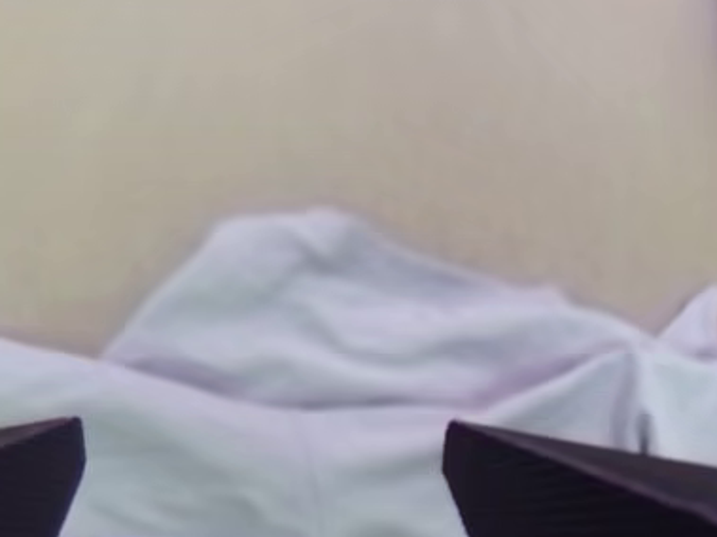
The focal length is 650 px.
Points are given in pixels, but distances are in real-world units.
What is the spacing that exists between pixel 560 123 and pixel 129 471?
333mm

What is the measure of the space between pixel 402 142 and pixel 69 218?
0.181m

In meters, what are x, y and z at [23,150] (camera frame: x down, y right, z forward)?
(-0.057, -0.156, 0.274)

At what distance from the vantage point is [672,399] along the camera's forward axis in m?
0.328

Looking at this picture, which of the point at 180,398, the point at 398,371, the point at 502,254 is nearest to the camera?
the point at 180,398

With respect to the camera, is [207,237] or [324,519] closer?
[324,519]

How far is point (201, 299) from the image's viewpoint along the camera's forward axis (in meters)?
0.277

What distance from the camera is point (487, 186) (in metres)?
0.373

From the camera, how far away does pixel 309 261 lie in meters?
0.299

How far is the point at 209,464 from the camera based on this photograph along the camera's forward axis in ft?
0.817

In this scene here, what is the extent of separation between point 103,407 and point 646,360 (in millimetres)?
274

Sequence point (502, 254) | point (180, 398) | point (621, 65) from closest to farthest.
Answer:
point (180, 398)
point (502, 254)
point (621, 65)

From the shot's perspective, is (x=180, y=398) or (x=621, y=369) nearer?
(x=180, y=398)

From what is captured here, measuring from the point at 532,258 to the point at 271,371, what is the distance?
0.580 ft

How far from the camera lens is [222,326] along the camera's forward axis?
0.279 meters

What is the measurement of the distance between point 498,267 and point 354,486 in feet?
0.518

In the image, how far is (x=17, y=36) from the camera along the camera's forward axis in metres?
0.284

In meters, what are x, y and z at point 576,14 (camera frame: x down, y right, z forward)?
(-0.190, 0.170, 0.450)

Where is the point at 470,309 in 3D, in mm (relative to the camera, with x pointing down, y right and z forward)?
(21, 58, 332)

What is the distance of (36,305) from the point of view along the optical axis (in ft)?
0.861

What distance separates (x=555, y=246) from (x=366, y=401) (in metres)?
0.166

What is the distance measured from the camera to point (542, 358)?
13.14 inches
